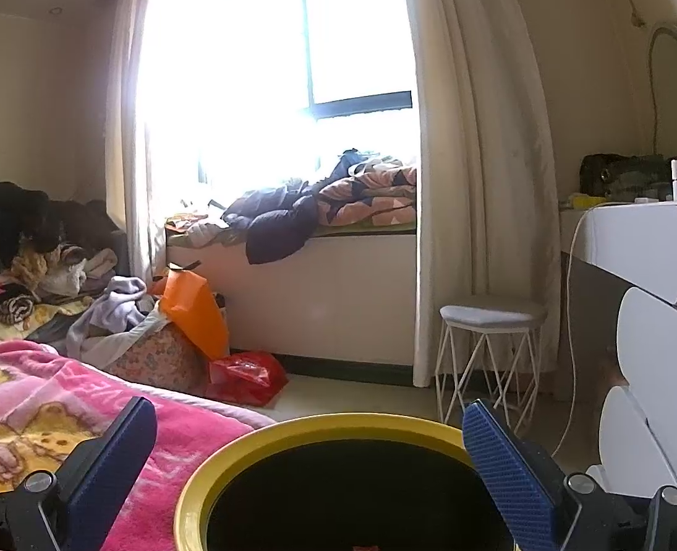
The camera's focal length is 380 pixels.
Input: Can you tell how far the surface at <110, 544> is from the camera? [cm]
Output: I'd say 20.3 cm.
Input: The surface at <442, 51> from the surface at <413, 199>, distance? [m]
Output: They're about 0.595 m apart.
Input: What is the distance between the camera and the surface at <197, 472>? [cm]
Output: It's 25.7 cm away.
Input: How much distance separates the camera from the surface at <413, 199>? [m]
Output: The camera is 1.453 m from the surface at <413, 199>.
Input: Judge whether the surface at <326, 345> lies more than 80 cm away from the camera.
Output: Yes.
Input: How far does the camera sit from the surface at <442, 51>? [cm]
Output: Maybe 118.5 cm.
